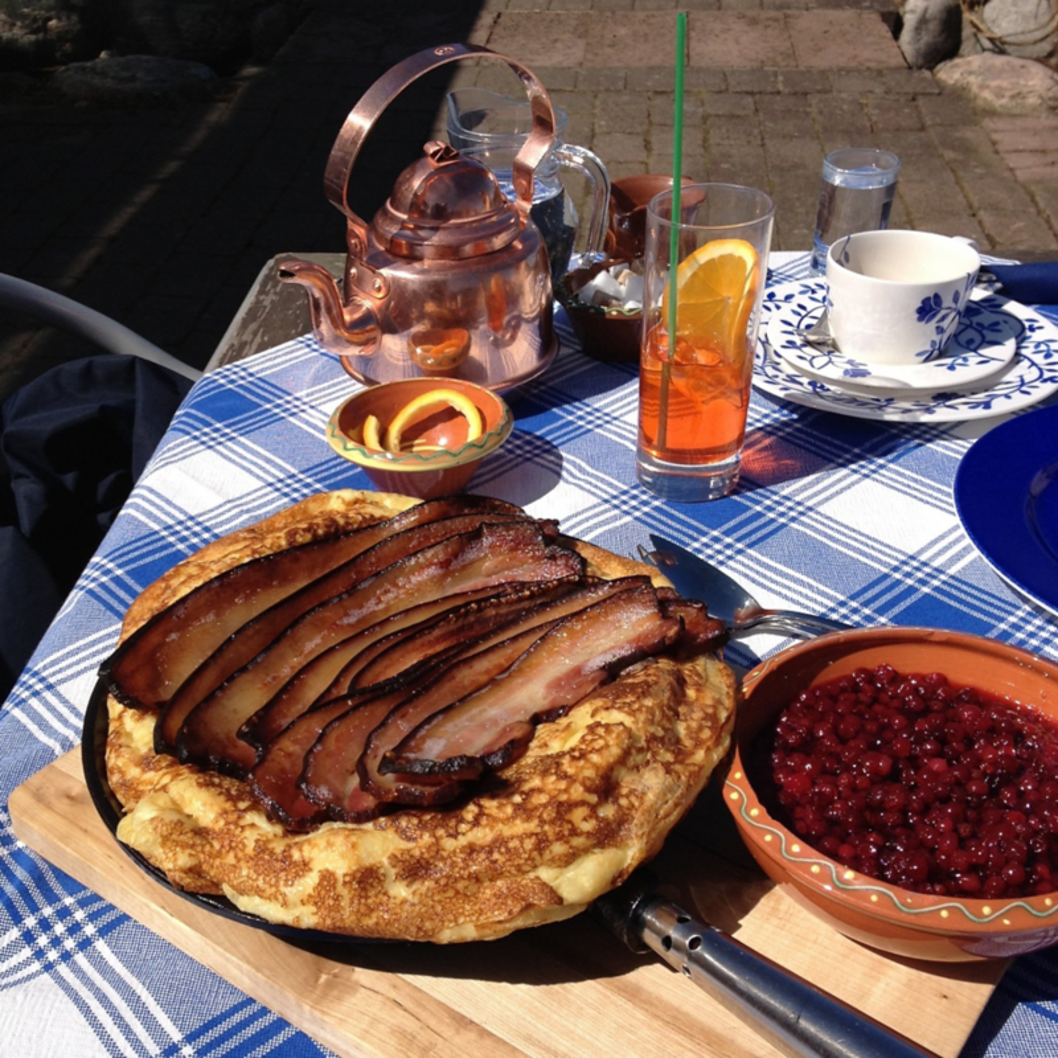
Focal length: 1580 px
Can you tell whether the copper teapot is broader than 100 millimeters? yep
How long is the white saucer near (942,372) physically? 135 millimeters
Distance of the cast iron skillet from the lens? 607 millimeters
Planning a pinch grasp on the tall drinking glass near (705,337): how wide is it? 55 millimeters
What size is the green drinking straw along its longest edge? 197 millimeters
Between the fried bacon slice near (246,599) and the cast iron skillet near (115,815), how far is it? 107 millimeters
